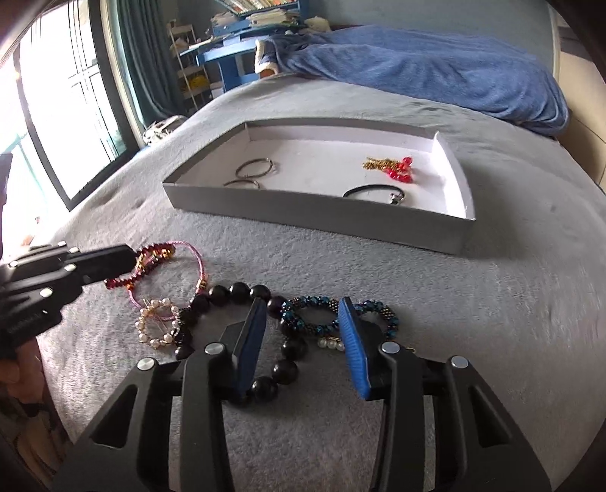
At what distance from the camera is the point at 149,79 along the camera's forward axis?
3.843 feet

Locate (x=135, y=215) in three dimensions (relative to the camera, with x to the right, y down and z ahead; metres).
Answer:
(-0.218, -0.044, 0.250)

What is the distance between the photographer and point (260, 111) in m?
0.488

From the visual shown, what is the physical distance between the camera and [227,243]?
191mm

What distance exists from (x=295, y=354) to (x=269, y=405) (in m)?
0.032

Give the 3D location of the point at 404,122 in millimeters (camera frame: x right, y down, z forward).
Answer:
(203, -247, 375)

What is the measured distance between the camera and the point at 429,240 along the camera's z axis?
0.503 feet

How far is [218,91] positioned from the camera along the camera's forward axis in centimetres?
157.9

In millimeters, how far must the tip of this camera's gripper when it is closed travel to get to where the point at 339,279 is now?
39

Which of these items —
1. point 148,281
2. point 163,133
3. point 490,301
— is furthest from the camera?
point 163,133

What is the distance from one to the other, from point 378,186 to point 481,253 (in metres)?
0.118

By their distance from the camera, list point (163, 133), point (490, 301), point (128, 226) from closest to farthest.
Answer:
point (490, 301) → point (128, 226) → point (163, 133)

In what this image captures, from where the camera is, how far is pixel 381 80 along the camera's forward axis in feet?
2.222

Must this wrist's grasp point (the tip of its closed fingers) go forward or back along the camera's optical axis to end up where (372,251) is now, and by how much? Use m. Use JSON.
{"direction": "forward", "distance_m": 0.039}

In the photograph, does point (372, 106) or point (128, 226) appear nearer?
point (128, 226)

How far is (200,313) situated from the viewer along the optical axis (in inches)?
5.68

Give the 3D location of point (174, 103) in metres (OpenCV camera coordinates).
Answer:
(-1.095, -1.260, 1.526)

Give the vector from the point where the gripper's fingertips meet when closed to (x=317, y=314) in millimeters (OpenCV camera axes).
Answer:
(9, 4, 9)

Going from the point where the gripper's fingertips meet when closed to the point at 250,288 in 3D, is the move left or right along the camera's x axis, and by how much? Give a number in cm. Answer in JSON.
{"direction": "left", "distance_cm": 3.5}

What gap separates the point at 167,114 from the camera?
4.705 ft

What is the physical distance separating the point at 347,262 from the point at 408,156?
0.191 meters

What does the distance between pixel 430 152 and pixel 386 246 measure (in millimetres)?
189

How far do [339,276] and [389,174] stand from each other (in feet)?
0.452

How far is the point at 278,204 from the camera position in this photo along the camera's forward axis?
17.7 cm

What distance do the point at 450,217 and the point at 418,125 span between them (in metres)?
0.345

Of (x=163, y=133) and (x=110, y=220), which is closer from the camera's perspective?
(x=110, y=220)
